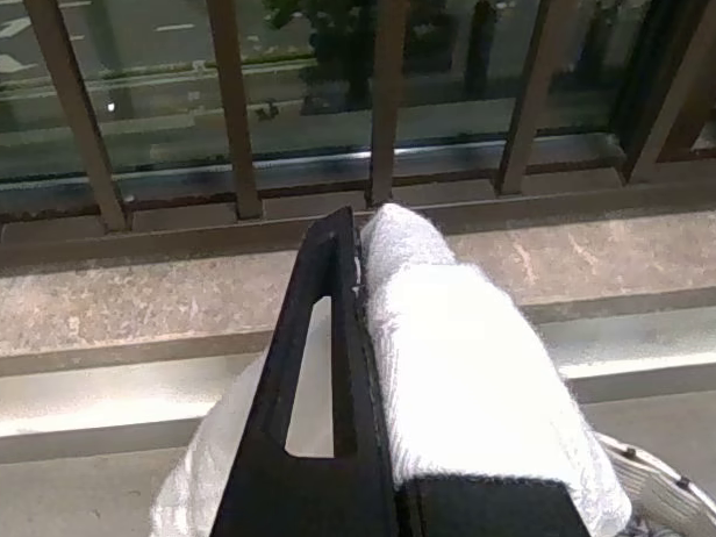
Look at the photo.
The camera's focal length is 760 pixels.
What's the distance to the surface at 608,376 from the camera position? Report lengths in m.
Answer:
Approximately 0.931 m
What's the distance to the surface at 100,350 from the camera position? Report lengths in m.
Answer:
Approximately 0.705 m
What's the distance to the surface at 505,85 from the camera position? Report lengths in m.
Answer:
Approximately 0.693 m
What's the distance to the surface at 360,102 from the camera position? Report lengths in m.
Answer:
Approximately 0.679 m
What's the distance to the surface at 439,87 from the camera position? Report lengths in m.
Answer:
Approximately 0.680 m
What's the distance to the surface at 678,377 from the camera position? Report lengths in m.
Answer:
Approximately 0.960 m
